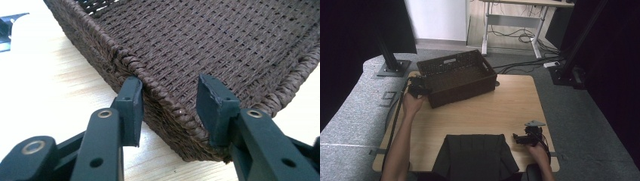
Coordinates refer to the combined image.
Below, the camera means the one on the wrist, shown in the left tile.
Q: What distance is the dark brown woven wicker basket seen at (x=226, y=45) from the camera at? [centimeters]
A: 24.0 cm.
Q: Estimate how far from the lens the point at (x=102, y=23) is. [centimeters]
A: 25.9 cm.
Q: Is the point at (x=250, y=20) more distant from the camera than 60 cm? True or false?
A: False.
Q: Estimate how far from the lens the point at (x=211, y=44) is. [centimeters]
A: 24.1 cm.
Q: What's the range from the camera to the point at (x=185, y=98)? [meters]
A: 0.206 m.
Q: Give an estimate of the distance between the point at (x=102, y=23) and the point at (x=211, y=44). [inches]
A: 6.8 in.
